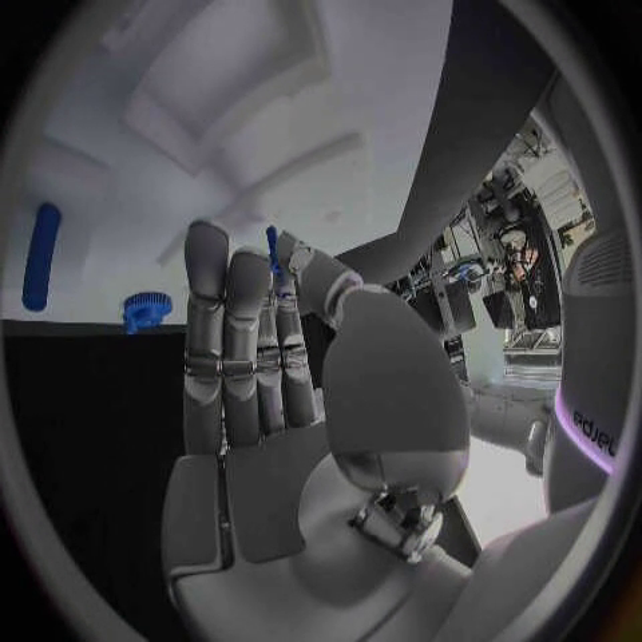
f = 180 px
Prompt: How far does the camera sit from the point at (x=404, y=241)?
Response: Depth: 28.0 cm.

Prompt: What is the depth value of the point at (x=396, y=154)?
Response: Somewhere near 10.2 cm.

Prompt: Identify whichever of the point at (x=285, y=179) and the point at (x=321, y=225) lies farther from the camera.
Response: The point at (x=321, y=225) lies farther out.

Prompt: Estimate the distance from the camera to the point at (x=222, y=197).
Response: The camera is 9.7 cm from the point at (x=222, y=197).

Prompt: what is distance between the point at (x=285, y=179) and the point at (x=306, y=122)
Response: 3.6 cm

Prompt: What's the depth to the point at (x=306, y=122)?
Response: The camera is 7.1 cm from the point at (x=306, y=122).

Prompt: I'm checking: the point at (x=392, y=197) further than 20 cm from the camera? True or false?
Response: false

